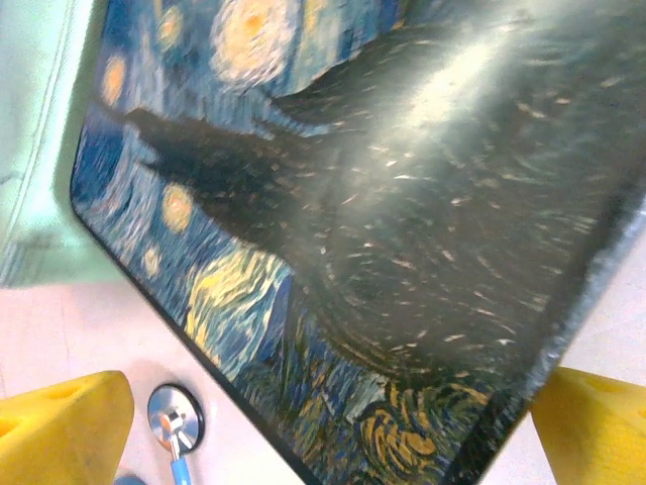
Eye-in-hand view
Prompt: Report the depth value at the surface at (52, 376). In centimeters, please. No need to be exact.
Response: 40 centimeters, roughly.

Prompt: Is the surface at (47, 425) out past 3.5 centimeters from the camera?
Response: yes

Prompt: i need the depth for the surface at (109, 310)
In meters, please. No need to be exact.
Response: Approximately 0.32 meters.

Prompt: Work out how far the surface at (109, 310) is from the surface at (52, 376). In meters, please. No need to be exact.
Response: ~0.15 meters

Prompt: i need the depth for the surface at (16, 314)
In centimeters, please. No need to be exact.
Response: Approximately 47 centimeters.

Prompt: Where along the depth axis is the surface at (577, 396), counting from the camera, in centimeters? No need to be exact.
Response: It's 8 centimeters away.

